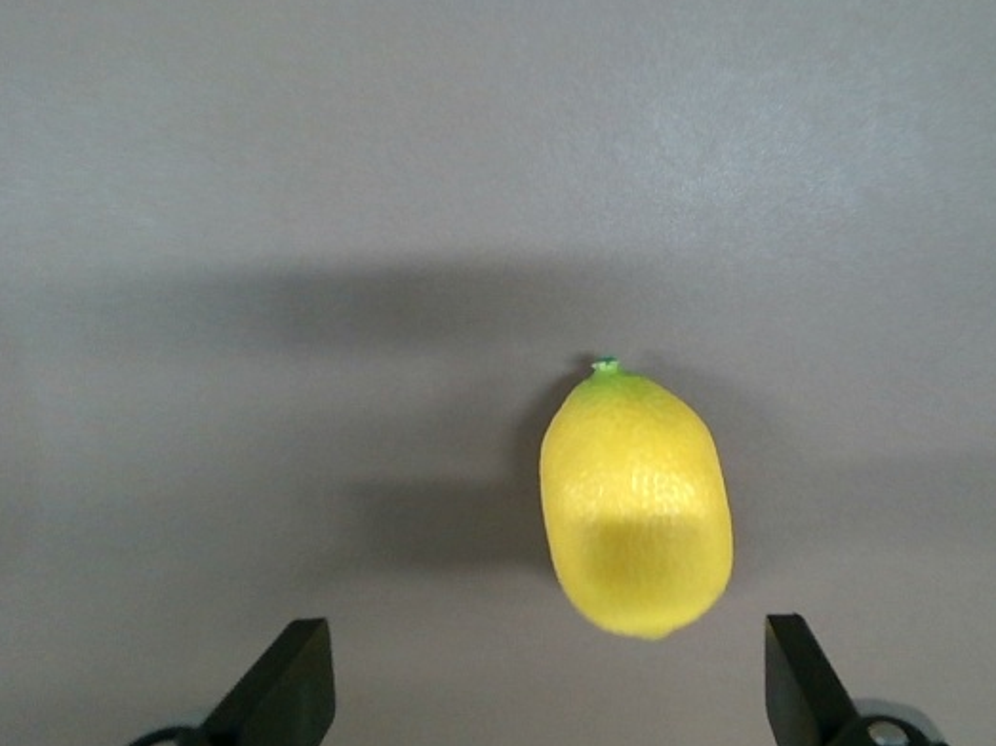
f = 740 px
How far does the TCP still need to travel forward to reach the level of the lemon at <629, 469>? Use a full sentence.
Looking down the gripper's axis, the fingertips are behind the lemon at <629, 469> by 5.1 cm.
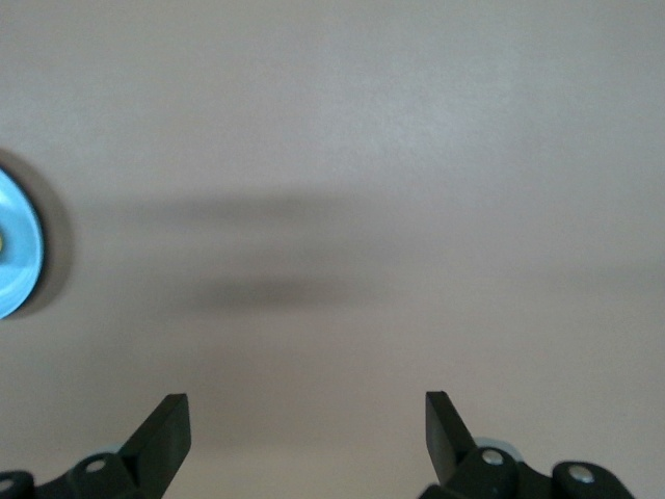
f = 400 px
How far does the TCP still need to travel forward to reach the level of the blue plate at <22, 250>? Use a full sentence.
Looking down the gripper's axis, the fingertips are behind the blue plate at <22, 250> by 28.2 cm.
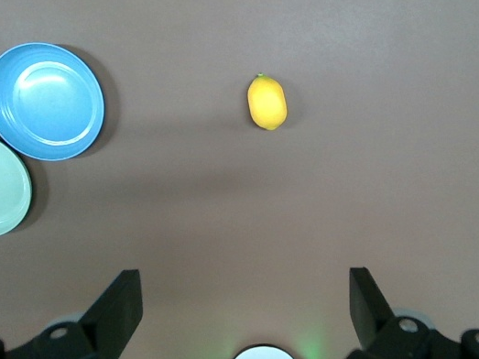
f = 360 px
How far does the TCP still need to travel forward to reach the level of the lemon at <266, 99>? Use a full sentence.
Looking down the gripper's axis, the fingertips are behind the lemon at <266, 99> by 40.5 cm.
